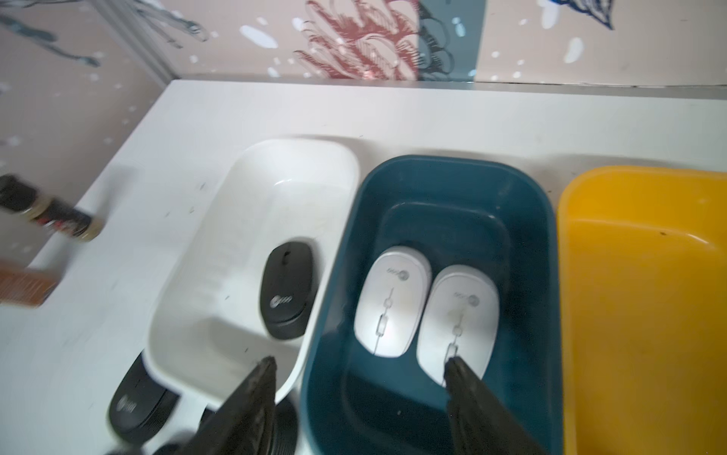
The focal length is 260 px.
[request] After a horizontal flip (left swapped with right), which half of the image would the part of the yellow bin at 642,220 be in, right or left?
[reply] Left
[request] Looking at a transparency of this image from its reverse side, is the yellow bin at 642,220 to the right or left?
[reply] Left
